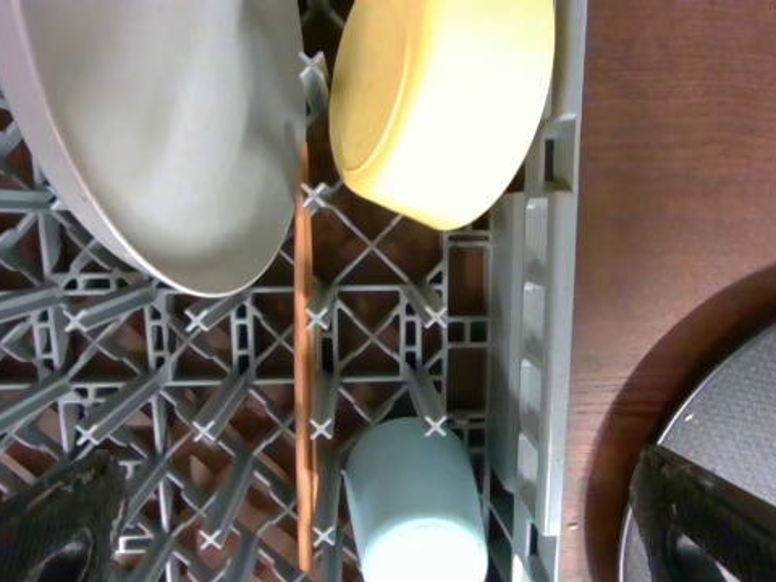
Is the gripper currently to the right of the blue cup at (414, 501), so that it must move left? Reply YES or NO.
Answer:
NO
How far left or right of the fingertips is the yellow bowl at (440, 105) in centimeters? Reply in plain English.
Answer:
The lateral offset of the yellow bowl at (440, 105) from the gripper fingertips is 2.1 cm to the right.
Measure the sideways offset of the white plate at (172, 146) from the jaws. (in centimeters) Reply in plain English.
Answer:
The left-right offset of the white plate at (172, 146) with respect to the end effector is 7.8 cm to the left.
Is moving up or moving down in the wrist cam view what aims the gripper at the yellow bowl at (440, 105)? Reply in plain English.
Answer:
Per the wrist feed, pointing the jaws at the yellow bowl at (440, 105) needs a move up.
In the gripper's frame, where vertically is the white plate at (172, 146) compared with the gripper's line of pointing in centimeters? Reply in plain English.
Answer:
Measured in the wrist cam image, the white plate at (172, 146)'s vertical distance from the end effector's aim line is 3.5 cm up.
